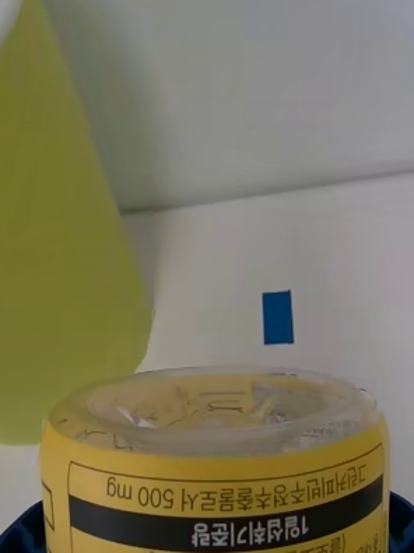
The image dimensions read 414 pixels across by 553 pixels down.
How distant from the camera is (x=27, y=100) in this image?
0.178 m

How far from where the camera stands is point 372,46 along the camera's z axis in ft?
1.016

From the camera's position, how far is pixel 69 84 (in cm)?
22.0

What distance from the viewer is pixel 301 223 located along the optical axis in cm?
37.3

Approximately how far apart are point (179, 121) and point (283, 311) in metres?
0.137

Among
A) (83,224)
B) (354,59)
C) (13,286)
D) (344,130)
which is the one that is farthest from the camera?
(344,130)

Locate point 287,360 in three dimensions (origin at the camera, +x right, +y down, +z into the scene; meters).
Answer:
(0.048, 0.050, 0.324)

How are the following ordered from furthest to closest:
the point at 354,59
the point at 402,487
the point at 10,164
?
the point at 354,59 → the point at 402,487 → the point at 10,164

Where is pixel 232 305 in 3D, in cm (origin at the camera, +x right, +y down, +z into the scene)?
(1.6, 1.9, 35.0)

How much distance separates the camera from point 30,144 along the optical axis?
18.6cm

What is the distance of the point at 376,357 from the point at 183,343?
0.382 feet

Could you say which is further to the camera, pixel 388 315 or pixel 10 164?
pixel 388 315

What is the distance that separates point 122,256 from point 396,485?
18.6cm

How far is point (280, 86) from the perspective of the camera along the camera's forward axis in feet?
1.089

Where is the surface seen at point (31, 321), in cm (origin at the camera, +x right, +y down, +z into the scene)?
(-7.4, 1.9, 23.1)

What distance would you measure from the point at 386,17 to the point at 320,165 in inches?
4.49

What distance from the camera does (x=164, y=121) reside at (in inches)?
13.96

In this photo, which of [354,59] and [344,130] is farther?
[344,130]

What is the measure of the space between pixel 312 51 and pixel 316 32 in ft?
0.036

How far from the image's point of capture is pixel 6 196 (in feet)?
0.599

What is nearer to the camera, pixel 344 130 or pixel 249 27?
pixel 249 27

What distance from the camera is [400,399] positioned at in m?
0.299

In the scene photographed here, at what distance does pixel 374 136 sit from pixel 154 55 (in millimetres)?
153
